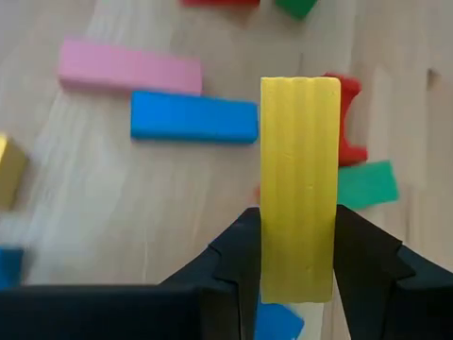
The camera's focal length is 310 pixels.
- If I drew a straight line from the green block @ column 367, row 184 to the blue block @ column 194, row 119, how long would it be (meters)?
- 0.126m
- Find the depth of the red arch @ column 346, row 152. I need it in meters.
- 0.204m
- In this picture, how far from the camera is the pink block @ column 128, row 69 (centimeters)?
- 17.3cm
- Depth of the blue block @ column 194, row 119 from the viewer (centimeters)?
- 18.1cm
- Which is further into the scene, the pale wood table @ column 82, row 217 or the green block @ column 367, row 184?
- the green block
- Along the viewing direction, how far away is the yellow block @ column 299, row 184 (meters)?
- 0.093m
